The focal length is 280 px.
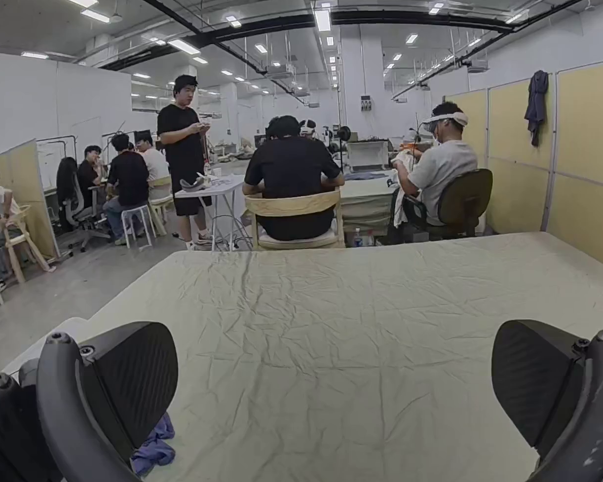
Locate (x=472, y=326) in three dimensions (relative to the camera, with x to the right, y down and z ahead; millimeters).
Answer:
(468, 263, 678)

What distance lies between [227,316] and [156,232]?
9.422ft

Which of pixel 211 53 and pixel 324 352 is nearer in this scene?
pixel 324 352

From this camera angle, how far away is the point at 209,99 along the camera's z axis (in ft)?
24.757

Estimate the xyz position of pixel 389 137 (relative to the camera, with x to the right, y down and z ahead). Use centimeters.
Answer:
(221.1, -256.9, 645.8)

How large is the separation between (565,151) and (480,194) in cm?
64.9

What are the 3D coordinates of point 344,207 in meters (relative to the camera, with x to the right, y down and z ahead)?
(0.352, -0.271, 2.256)

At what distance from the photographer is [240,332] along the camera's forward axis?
82.2cm

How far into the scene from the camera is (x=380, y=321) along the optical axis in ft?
2.609

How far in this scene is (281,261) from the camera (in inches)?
49.61

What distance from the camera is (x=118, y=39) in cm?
517.8

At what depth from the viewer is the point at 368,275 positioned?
41.70 inches

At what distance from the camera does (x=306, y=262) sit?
123.1cm

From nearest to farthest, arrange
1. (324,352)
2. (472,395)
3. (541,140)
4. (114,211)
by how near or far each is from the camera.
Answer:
1. (472,395)
2. (324,352)
3. (541,140)
4. (114,211)

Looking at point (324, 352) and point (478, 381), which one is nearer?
point (478, 381)

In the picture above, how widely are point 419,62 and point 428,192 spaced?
705.5 centimetres

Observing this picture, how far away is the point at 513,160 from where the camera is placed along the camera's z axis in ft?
5.686

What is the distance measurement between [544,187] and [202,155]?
272.9 centimetres

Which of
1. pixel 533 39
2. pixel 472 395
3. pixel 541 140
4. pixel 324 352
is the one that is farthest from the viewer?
pixel 533 39

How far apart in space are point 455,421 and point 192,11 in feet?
28.133

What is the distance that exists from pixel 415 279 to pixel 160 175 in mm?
3210

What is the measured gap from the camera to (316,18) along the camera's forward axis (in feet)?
14.119

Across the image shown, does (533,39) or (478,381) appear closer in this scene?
(478,381)
